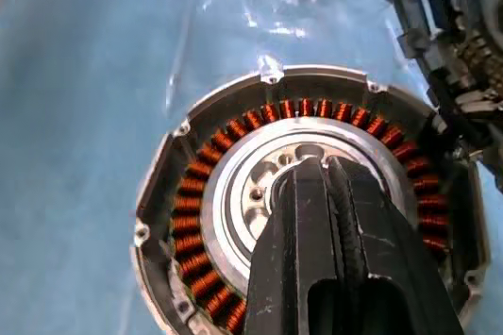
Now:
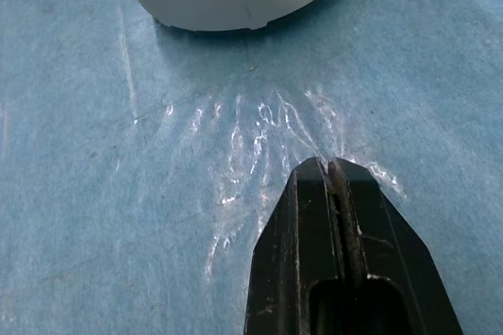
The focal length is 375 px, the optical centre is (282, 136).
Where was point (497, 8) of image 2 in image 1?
out of view
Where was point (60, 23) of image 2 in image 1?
[73, 223]
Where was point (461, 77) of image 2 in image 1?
out of view
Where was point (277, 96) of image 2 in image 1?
out of view
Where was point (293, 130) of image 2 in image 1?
out of view
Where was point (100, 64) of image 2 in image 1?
[90, 322]
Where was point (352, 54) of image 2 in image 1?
out of view
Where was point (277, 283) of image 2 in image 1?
on the gripper
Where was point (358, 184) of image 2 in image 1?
on the gripper
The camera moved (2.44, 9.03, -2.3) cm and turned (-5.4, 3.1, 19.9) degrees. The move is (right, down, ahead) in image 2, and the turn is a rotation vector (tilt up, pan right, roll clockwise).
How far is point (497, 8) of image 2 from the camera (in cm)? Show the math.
Match in image 1: out of view, so can't triangulate
Depth ~ 11.6 cm
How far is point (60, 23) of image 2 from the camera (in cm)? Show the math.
Match in image 1: (73, 223)
Lens distortion: small
Corrected for the turn = (73, 223) rotated by (5.4, -3.1, -19.9) degrees = (89, 258)
Disparity in y = 258 - 23 = 235 px
Pixels from centre = 258 - 136 = 122 px
Depth = (focal length * move down - pixels from centre * move ahead) / disparity = (375 * 9.03 - 122 * (-2.3)) / 235 = (3386.25 - (-280.6)) / 235 = 3666.85 / 235 = 15.6 cm
